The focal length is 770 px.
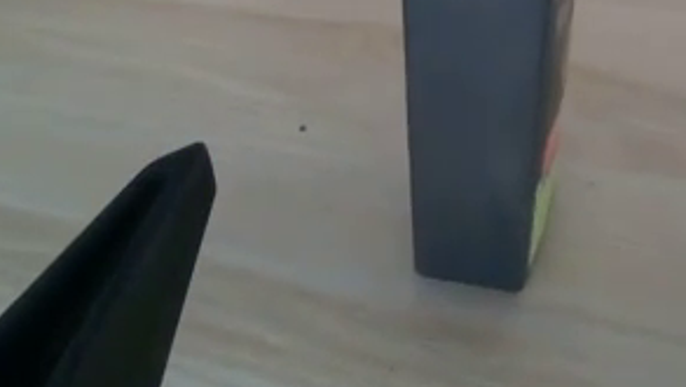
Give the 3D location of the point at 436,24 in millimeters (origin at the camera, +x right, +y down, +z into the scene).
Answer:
(20, -35, 160)

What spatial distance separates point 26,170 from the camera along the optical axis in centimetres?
27.8

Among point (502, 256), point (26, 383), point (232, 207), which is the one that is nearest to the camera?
point (26, 383)

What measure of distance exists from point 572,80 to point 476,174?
117mm

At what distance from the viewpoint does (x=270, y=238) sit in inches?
9.41

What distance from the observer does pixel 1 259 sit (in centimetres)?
24.6

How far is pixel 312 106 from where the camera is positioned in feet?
0.94

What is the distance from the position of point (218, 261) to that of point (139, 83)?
0.11 m

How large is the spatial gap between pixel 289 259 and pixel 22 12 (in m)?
0.21

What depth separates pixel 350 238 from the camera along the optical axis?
0.23m

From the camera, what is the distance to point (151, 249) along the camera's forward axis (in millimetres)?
99

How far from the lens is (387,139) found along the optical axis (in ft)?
0.88

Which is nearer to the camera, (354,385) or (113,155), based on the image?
(354,385)

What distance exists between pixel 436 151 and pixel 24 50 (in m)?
0.22

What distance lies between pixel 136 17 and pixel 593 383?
257 millimetres

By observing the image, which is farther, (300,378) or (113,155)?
(113,155)

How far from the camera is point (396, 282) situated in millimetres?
219

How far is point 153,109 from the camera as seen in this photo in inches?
11.71

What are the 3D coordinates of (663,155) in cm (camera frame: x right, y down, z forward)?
(10.9, -1.3, 24.7)

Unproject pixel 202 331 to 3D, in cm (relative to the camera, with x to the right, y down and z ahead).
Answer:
(-3.7, 3.8, 21.5)

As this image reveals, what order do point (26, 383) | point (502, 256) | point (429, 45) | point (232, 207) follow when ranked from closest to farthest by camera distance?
point (26, 383) < point (429, 45) < point (502, 256) < point (232, 207)

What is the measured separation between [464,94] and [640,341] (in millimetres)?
83
